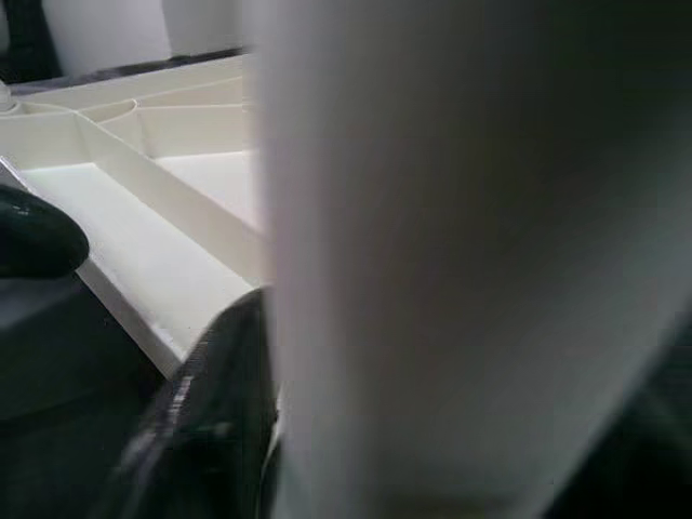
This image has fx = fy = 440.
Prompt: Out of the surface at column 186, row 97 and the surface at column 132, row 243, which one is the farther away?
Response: The surface at column 186, row 97

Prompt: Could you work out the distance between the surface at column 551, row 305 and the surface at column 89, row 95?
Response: ~27.1 centimetres

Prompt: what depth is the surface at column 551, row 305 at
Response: ~6.2 centimetres

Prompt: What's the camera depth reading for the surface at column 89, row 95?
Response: ~24.6 centimetres

